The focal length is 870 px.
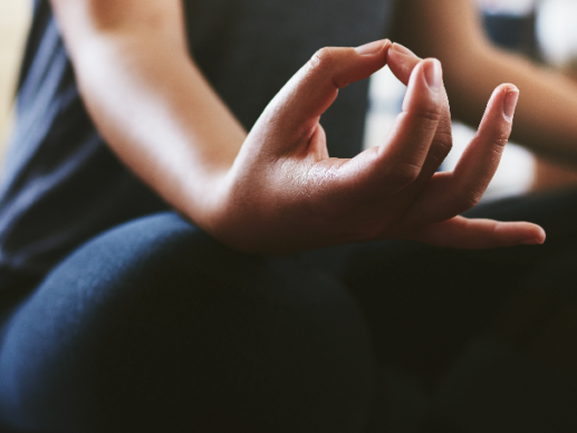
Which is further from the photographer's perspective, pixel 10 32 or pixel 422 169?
pixel 10 32

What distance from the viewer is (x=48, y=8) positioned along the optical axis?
52 centimetres

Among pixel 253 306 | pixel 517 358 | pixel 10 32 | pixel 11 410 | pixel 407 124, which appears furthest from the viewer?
pixel 10 32

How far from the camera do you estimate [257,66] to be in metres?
0.48

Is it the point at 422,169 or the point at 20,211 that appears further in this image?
the point at 20,211

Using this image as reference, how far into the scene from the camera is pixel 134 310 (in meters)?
0.40

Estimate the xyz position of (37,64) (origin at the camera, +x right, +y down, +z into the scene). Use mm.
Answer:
(-151, -92, 538)

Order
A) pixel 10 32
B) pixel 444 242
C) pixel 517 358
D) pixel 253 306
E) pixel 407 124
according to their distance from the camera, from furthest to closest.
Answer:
pixel 10 32 → pixel 517 358 → pixel 253 306 → pixel 444 242 → pixel 407 124

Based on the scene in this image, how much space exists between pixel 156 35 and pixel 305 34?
0.35 ft

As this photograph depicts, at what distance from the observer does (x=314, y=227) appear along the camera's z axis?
30cm

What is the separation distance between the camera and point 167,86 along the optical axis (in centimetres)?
39

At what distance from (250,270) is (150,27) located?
0.12m

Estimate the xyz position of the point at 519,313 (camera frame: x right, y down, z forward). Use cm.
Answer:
(17, 7, 64)

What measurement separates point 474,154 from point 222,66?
10.1 inches

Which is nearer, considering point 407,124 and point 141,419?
point 407,124

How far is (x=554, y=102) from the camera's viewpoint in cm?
69

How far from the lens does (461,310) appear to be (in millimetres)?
661

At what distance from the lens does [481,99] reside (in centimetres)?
51

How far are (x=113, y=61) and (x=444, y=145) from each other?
0.19 m

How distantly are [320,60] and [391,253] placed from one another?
348mm

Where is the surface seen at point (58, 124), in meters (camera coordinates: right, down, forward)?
(-0.13, -0.05, 0.51)

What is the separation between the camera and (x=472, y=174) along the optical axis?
27cm

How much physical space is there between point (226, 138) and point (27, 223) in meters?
0.21
